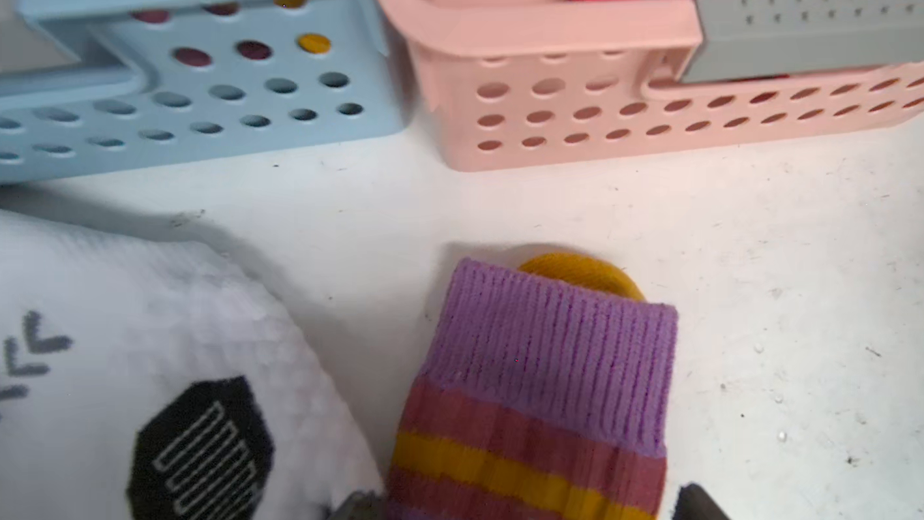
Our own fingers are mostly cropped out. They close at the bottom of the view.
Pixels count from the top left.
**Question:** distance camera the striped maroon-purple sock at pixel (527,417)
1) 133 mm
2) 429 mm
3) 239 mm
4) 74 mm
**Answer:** 1)

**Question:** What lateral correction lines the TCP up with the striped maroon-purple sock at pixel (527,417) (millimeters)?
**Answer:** 2 mm to the right

